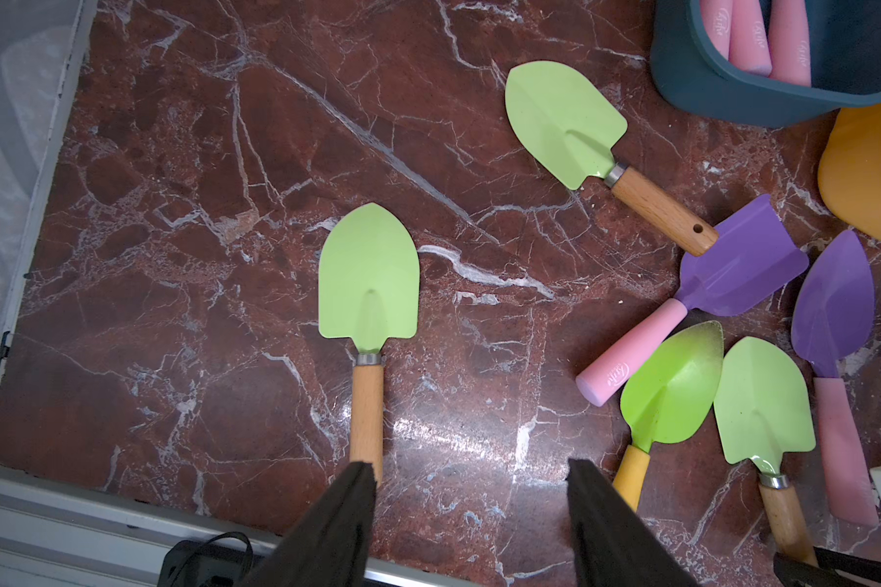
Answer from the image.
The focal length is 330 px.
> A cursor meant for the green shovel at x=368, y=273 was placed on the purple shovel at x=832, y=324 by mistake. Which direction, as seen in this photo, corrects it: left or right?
left
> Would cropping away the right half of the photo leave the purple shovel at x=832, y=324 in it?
no
